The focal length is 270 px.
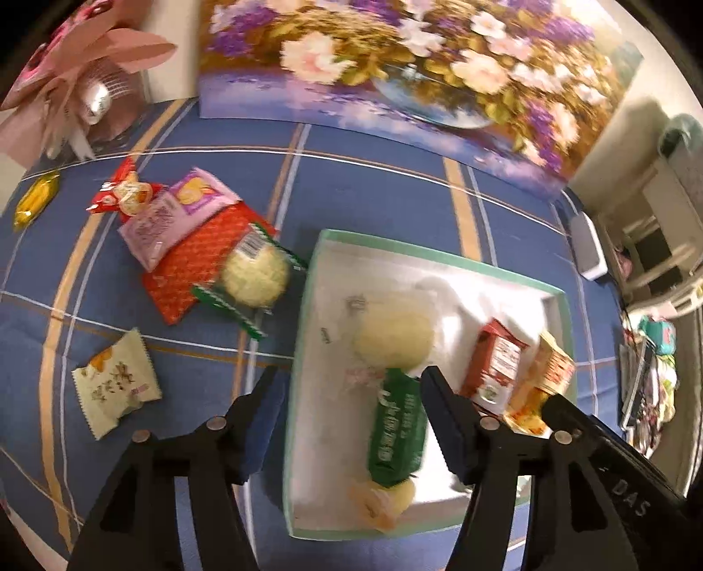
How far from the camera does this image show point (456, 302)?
24.2 cm

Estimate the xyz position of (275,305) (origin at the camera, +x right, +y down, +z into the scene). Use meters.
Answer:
(-0.059, 0.003, 0.208)

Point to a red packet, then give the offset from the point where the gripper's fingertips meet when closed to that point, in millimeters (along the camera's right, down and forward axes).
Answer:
(195, 268), offset (-127, -62, 64)

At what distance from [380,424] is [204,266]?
0.587 feet

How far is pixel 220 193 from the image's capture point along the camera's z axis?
207mm

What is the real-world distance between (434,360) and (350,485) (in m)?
0.122

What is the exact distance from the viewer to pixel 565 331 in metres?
0.241

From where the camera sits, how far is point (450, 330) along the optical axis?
0.230m

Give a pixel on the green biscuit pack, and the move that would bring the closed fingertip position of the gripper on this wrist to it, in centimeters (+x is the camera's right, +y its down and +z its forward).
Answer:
(397, 428), offset (3.0, 4.5, 2.4)

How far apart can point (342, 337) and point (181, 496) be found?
188mm

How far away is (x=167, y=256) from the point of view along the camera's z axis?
0.626ft

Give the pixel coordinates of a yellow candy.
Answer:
[34, 200]

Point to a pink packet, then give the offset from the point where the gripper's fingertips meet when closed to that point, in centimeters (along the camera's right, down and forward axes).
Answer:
[174,215], offset (-14.6, -10.6, 5.1)

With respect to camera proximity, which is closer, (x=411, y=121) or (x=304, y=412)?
(x=304, y=412)

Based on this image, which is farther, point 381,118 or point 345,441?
point 381,118

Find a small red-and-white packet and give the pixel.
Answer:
(120, 193)

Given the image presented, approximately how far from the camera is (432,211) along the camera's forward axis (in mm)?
281

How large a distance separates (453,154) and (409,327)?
0.960 feet

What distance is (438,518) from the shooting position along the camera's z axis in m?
0.160

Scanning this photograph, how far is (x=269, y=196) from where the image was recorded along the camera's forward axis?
0.244m

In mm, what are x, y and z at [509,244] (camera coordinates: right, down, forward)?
(201, -72, 294)

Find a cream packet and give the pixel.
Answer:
(117, 384)
